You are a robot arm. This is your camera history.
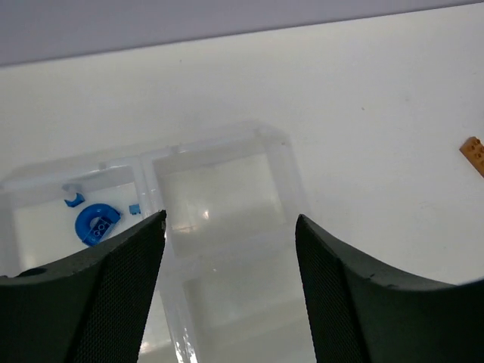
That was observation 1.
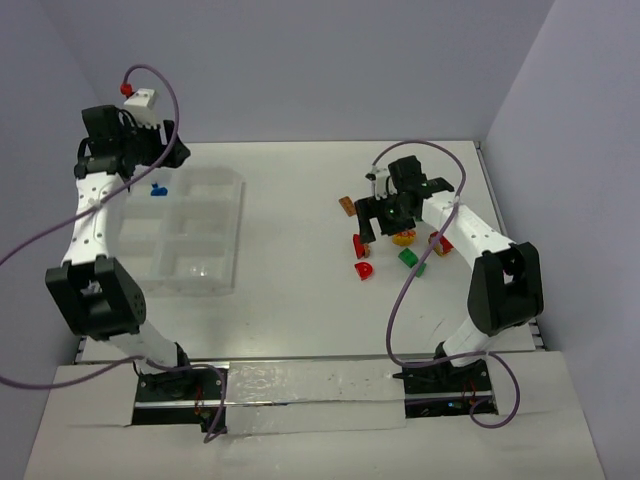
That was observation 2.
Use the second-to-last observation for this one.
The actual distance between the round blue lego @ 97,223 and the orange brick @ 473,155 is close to 54.7 centimetres.
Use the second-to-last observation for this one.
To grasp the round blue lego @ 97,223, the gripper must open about 4.6 centimetres.
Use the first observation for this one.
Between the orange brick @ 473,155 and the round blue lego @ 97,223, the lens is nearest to the round blue lego.
